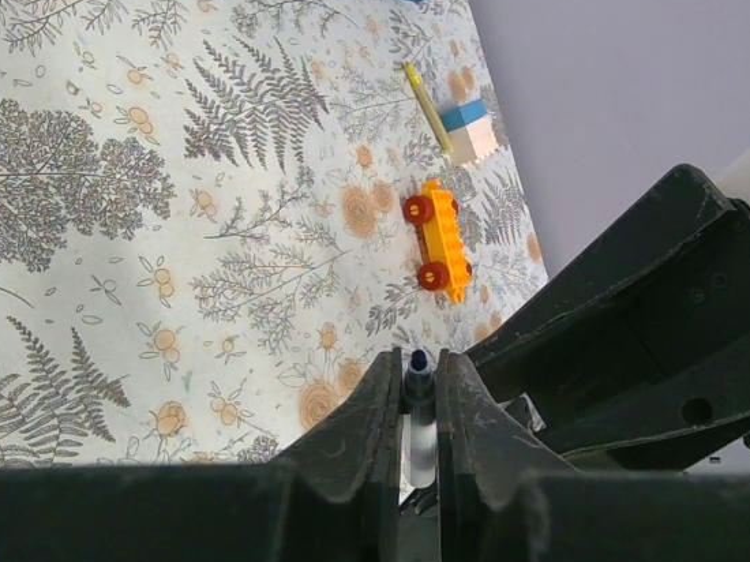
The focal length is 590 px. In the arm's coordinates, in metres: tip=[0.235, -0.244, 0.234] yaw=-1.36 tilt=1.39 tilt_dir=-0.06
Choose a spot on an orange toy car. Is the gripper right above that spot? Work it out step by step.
Orange toy car: at (438, 239)
Where the gripper would land: (27, 434)
Error right in the image: about 0.293 m
Error up in the image: about 0.214 m
Image right, in the arm's axes = (cos(yaw), sin(yaw)) = (cos(-1.36), sin(-1.36)) = (0.209, -0.978)
Image up, in the arm's axes = (-sin(yaw), cos(yaw)) = (0.978, 0.209)
Move = error right * image right + error up * image up = 0.293 * (0.209, -0.978) + 0.214 * (0.978, 0.209) = (0.271, -0.242) m
Target = tip + move = (0.235, -0.244) + (0.271, -0.242) = (0.506, -0.486) m
Length of the move = sqrt(0.271^2 + (-0.242)^2) = 0.363 m
Lined up (within 0.02 m)? 0.363 >= 0.02, so no
